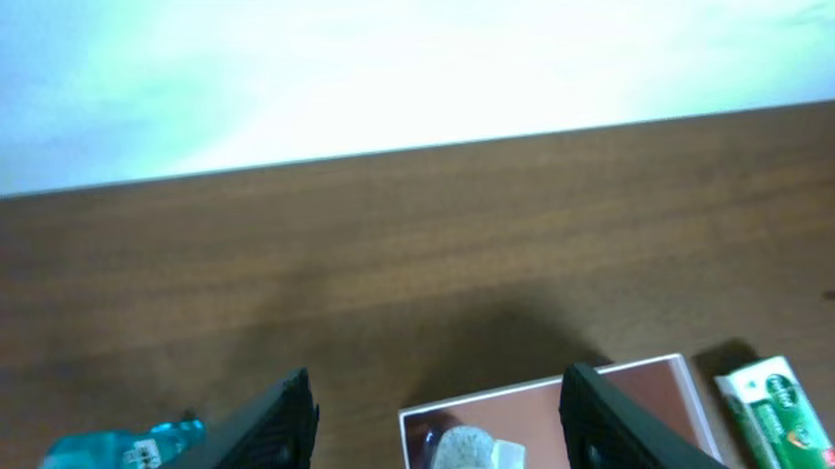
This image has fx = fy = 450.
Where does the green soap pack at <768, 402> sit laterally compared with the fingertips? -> Right by 264 mm.
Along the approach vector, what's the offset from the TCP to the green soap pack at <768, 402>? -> 191 mm.
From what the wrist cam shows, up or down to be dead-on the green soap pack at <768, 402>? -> Down.
